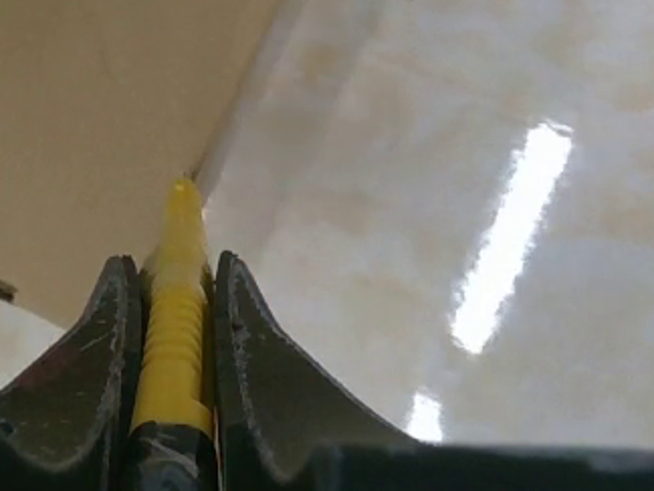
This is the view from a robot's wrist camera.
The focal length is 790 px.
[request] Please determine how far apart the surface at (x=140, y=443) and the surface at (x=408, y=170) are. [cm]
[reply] 17.9 cm.
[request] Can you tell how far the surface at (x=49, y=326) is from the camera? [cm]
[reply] 26.7 cm.
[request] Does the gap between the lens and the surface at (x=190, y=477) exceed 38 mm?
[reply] Yep.
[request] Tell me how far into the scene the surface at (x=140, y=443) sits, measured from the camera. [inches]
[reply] 3.5 in.
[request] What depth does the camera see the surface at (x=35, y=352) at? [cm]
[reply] 26.9 cm.
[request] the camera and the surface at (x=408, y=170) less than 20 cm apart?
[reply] Nope.
